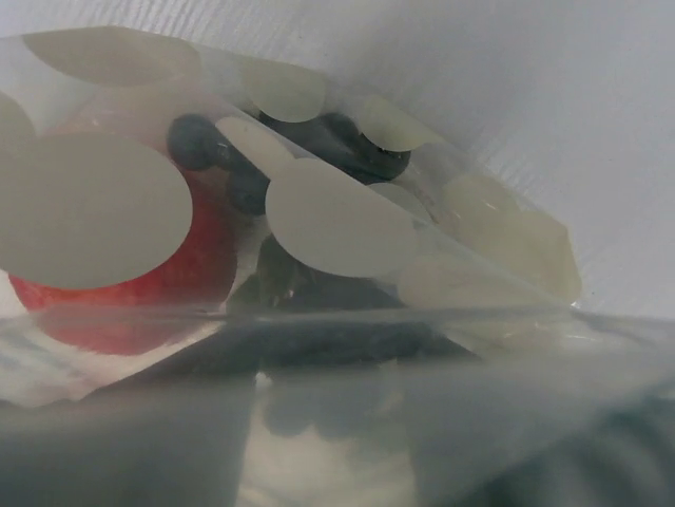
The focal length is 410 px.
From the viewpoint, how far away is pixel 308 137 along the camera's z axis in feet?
0.461

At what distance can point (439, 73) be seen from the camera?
14.5cm

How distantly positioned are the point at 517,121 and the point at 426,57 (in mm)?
40

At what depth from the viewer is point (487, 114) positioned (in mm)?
148

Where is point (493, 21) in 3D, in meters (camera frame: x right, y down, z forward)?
(0.052, -0.079, 0.138)

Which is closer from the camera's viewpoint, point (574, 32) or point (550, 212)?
point (574, 32)

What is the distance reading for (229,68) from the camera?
0.471ft

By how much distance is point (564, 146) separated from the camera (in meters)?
0.150

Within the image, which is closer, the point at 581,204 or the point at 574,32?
the point at 574,32

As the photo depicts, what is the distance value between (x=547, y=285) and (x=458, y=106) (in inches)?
2.93

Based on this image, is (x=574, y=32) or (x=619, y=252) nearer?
(x=574, y=32)

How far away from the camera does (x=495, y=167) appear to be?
155mm

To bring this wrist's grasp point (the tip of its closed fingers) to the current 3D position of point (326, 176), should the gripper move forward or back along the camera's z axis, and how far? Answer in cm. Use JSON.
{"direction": "back", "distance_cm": 5.7}

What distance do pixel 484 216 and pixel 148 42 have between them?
0.134m

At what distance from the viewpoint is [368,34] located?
14.2 cm

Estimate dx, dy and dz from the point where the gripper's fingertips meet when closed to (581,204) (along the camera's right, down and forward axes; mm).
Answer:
(98, -40, 9)

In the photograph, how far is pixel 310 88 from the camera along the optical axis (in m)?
0.146

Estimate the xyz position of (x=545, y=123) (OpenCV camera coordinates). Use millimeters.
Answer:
(75, -48, 148)

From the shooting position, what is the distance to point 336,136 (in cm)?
14.4

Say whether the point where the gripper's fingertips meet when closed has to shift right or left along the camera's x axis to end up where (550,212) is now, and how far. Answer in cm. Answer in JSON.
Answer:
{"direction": "right", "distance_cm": 8.6}

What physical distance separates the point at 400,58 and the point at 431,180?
0.044 meters

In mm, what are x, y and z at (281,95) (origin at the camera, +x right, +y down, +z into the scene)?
(-20, -56, 143)

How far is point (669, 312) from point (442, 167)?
4.59 inches

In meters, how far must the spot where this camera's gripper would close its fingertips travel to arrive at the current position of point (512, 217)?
0.077

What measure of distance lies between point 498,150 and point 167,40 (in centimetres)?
12.6
